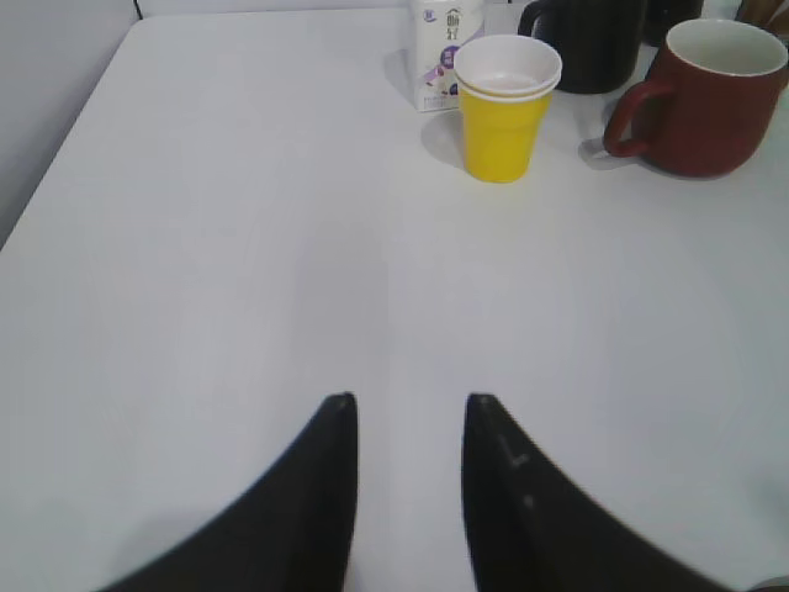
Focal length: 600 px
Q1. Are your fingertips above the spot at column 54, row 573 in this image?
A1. Yes.

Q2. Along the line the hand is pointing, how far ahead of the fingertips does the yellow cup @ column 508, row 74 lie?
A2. About 35.9 cm.

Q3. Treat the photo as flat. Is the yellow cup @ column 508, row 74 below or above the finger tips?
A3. Above.

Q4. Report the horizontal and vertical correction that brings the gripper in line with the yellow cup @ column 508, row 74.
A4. 7.7 cm right, 5.0 cm up.

